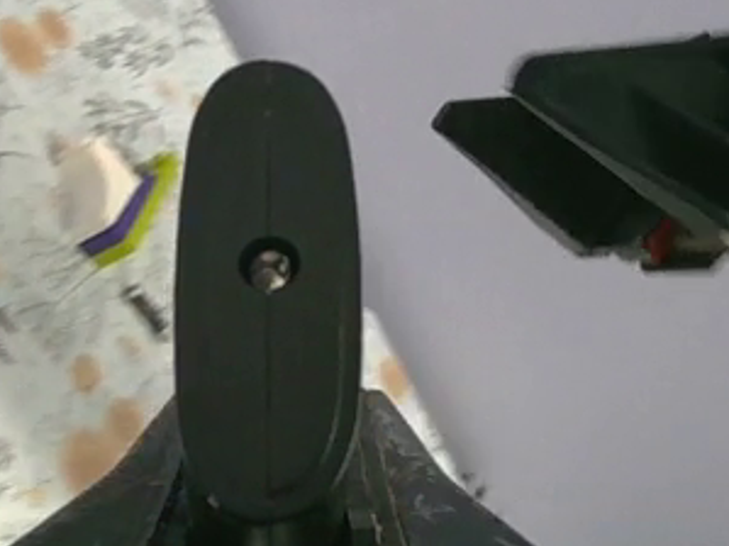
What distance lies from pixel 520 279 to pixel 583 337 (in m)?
0.070

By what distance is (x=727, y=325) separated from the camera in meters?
0.822

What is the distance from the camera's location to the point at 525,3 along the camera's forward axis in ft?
2.601

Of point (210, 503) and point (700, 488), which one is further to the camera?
point (700, 488)

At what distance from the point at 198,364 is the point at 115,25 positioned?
689 mm

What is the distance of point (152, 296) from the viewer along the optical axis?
65.8cm

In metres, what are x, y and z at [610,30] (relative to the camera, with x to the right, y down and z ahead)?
(0.179, -0.177, 0.778)

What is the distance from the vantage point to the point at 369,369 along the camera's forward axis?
858mm

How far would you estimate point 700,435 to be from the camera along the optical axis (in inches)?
33.86

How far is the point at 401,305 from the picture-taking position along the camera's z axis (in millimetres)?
916

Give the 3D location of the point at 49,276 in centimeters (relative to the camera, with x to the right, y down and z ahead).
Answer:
(-17.9, 0.2, 58.5)

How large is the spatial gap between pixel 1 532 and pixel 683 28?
22.31 inches

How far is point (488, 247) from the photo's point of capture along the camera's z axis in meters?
0.870

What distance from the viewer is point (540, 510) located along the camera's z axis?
938 millimetres

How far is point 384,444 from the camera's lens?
0.374 feet

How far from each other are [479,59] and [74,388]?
0.419m

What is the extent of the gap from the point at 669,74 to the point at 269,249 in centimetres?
25.2

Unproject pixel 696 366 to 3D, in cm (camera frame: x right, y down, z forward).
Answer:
(26.1, 7.4, 84.3)

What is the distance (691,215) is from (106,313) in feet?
1.291
